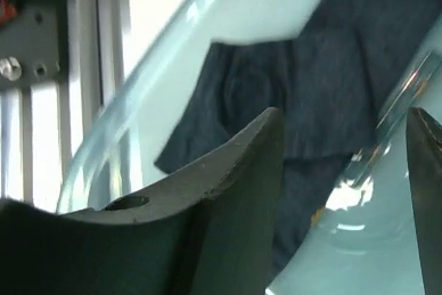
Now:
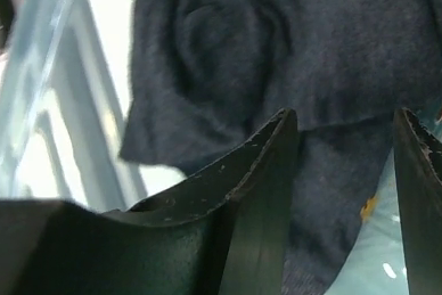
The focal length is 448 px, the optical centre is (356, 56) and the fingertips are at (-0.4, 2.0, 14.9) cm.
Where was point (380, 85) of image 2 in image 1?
[338, 136]
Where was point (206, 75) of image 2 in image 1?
[235, 116]
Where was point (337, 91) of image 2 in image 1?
[311, 137]
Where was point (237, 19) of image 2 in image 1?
[259, 86]
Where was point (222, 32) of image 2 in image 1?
[250, 92]
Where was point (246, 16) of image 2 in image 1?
[265, 85]
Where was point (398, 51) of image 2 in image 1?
[351, 119]
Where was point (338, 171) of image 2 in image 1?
[301, 190]
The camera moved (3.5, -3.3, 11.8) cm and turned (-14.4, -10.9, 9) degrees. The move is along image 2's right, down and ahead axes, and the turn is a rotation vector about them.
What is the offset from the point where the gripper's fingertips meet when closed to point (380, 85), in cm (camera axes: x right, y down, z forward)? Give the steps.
Match in image 1: (338, 136)
Lens distortion: small
Without the rotation = (338, 136) rotated by (14.4, 10.9, -9) degrees = (427, 18)
Shift in y = 18 − 85 = -67 px
Pixels from centre = 18 − 56 = -38 px
Depth = (focal length × move down − pixels from centre × move ahead) ÷ shift = (448 × (-3.3) − (-38) × 11.8) ÷ (-67) = (-1478.4 − (-448.4)) ÷ (-67) = -1030 ÷ (-67) = 15.4 cm
Right of the camera = (x − centre x) × depth ÷ focal length = (380 − 356) × 15.4 ÷ 448 = 0.8 cm
Down from the camera = (y − centre y) × depth ÷ focal length = (85 − 56) × 15.4 ÷ 448 = 1.0 cm
From the fingertips = (right, down, depth) − fingertips = (0.8, 1.0, 15.4) − (-0.4, 2.0, 14.9) = (1.2, -1.0, 0.5) cm
Would closing now pinch that exact spot? maybe
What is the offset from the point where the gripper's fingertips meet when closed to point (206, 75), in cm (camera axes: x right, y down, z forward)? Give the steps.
Match in image 1: (235, 116)
Lens distortion: small
Without the rotation = (235, 116) rotated by (14.4, 10.9, -9) degrees = (325, 14)
Shift in x = 325 − 206 = 119 px
Pixels from centre = 325 − 356 = -31 px
Depth = (focal length × move right − pixels from centre × move ahead) ÷ shift = (448 × 3.5 − (-31) × 11.8) ÷ 119 = (1568 − (-365.8)) ÷ 119 = 1933.8 ÷ 119 = 16.3 cm
Right of the camera = (x − centre x) × depth ÷ focal length = (206 − 356) × 16.3 ÷ 448 = -5.5 cm
Down from the camera = (y − centre y) × depth ÷ focal length = (75 − 56) × 16.3 ÷ 448 = 0.7 cm
From the fingertips = (right, down, depth) − fingertips = (-5.5, 0.7, 16.3) − (-0.4, 2.0, 14.9) = (-5.1, -1.3, 1.4) cm
Would closing now pinch that exact spot? no
